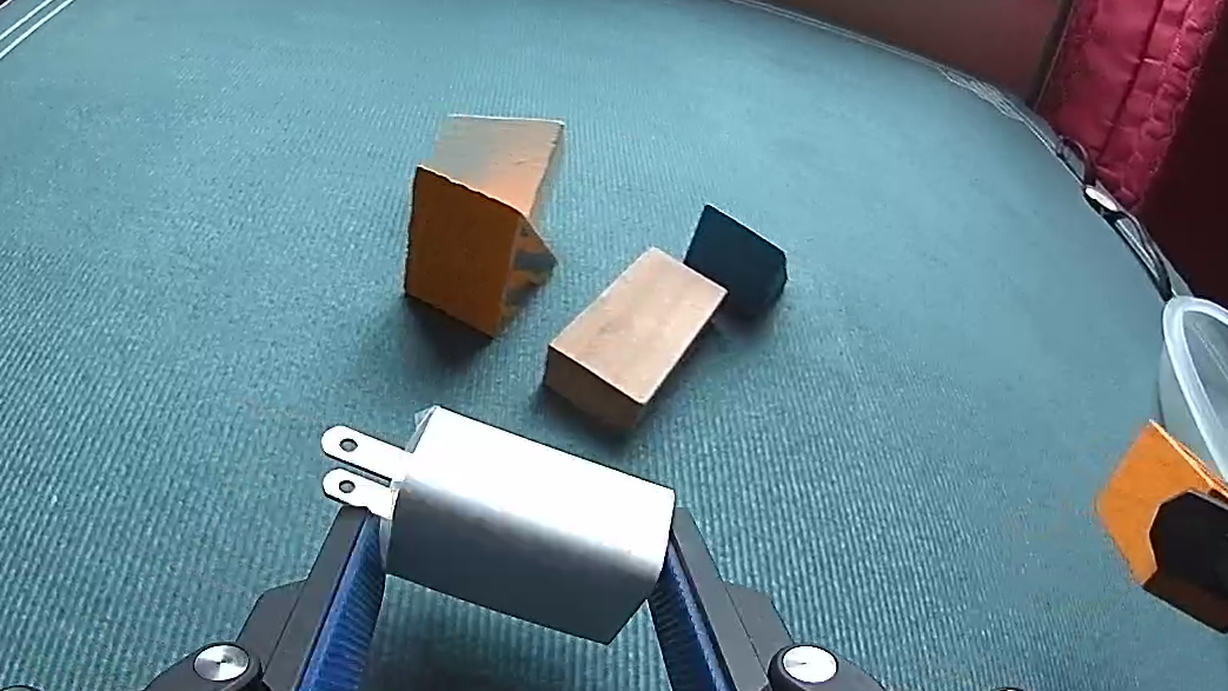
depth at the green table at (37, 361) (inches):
6.2
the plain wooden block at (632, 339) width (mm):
28
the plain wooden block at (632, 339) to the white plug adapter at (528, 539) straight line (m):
0.088
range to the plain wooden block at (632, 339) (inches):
7.2
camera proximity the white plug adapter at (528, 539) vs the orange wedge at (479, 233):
white plug adapter
